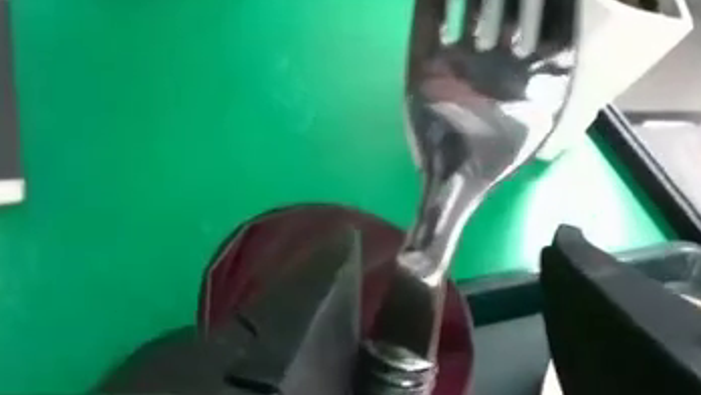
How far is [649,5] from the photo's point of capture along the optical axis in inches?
17.96

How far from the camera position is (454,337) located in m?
0.22

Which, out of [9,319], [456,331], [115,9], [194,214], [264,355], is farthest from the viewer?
[115,9]

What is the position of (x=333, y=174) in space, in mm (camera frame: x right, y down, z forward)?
(-10, -15, 422)

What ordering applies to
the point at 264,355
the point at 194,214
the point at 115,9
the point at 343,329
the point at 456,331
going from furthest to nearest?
the point at 115,9 > the point at 194,214 > the point at 456,331 > the point at 343,329 > the point at 264,355

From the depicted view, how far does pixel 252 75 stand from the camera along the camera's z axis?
18.20 inches

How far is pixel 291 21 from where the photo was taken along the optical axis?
0.52 meters

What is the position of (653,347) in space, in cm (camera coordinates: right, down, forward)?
(3.2, 1.6, 6.8)

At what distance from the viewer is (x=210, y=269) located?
208 mm

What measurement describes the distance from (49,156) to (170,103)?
82 mm

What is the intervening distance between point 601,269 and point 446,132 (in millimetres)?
29

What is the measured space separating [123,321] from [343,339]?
245mm

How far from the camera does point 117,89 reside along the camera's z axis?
411 mm

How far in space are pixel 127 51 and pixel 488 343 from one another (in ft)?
0.96

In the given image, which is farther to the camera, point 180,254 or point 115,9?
point 115,9

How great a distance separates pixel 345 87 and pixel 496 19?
40.4 centimetres

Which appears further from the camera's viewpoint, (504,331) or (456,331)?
(504,331)

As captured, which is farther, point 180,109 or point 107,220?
point 180,109

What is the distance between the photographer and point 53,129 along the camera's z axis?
0.37m

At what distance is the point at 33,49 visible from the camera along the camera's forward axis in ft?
1.35

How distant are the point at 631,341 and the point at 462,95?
40 millimetres

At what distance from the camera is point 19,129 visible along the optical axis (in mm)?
350

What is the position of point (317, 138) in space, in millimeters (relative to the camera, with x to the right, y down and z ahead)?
(-21, -40, 439)
